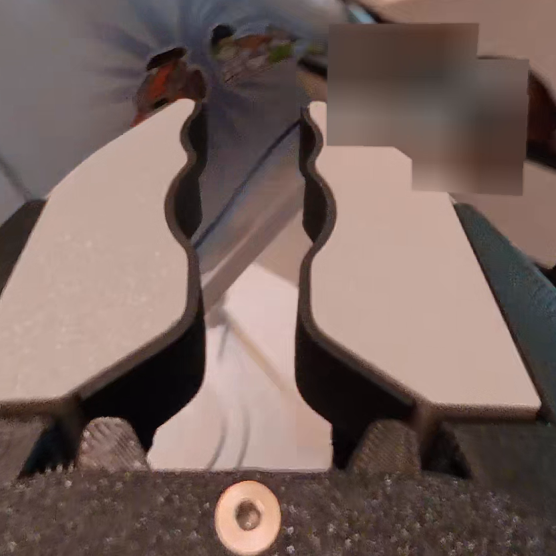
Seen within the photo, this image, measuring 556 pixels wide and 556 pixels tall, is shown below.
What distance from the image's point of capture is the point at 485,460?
0.07 meters

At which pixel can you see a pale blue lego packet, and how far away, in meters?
(32, 61), 0.137 meters

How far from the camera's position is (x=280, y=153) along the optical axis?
0.20 meters

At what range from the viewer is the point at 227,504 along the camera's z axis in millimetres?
57

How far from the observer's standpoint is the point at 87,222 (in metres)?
0.09

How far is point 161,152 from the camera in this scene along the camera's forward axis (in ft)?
0.33

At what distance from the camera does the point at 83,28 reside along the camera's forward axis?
0.14m

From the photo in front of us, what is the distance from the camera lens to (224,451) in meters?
0.33
